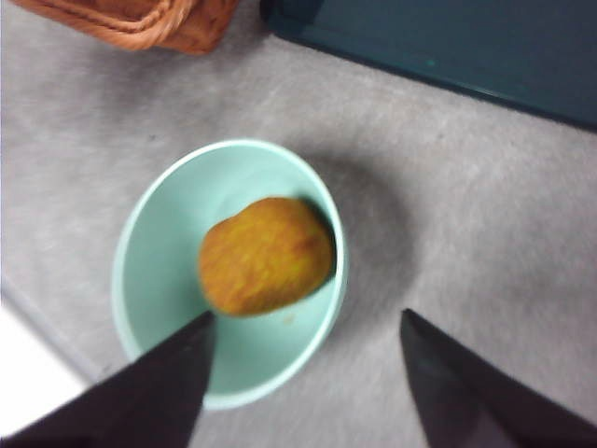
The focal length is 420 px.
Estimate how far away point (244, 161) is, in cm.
21.6
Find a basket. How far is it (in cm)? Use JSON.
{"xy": [189, 27], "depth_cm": 25.9}
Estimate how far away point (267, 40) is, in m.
0.284
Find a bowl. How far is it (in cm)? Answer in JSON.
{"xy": [225, 176], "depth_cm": 22.6}
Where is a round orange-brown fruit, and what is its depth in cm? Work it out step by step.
Pixel: (268, 254)
Opposite edges: (204, 292), (322, 224)
Size in the image = √((322 - 204)² + (292 - 224)²) = 136 px
True size ≈ 6.9 cm
Distance from the camera = focal length × true size / size in the image = 420 × 6.9 / 136 = 21.3 cm
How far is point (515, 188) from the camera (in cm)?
20.8
